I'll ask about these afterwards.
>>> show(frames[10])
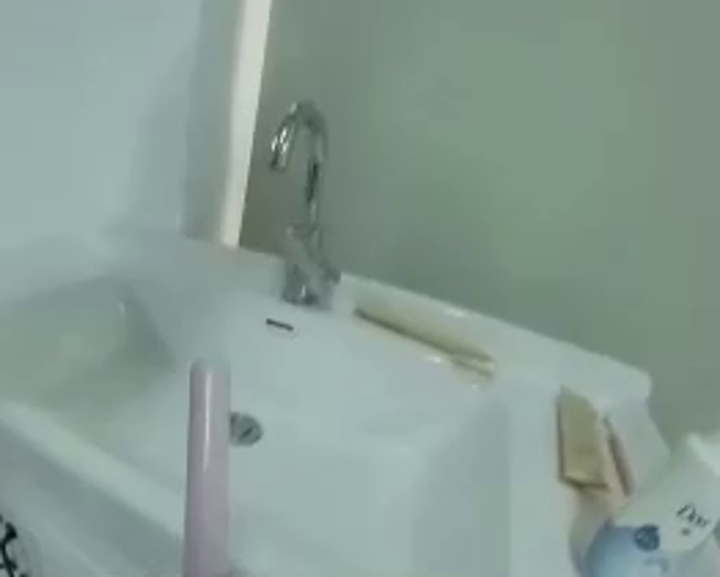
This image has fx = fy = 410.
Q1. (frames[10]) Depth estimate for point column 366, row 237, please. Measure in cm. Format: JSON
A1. {"result_cm": 77.0}

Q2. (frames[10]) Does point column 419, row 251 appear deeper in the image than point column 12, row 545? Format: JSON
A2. {"result": true}

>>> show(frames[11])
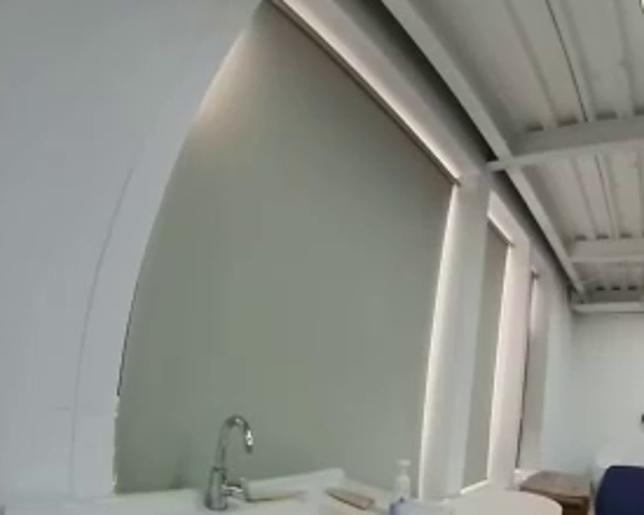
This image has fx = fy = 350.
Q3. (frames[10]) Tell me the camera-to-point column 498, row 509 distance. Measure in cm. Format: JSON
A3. {"result_cm": 33.6}

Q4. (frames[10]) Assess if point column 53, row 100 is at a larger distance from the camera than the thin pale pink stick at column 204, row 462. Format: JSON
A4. {"result": true}

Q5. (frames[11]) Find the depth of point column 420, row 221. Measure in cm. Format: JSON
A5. {"result_cm": 196.5}

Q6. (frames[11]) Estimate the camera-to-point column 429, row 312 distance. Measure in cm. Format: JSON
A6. {"result_cm": 193.3}

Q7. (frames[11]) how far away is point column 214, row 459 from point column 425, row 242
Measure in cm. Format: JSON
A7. {"result_cm": 149.9}

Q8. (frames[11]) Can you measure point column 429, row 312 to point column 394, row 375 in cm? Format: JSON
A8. {"result_cm": 47.1}

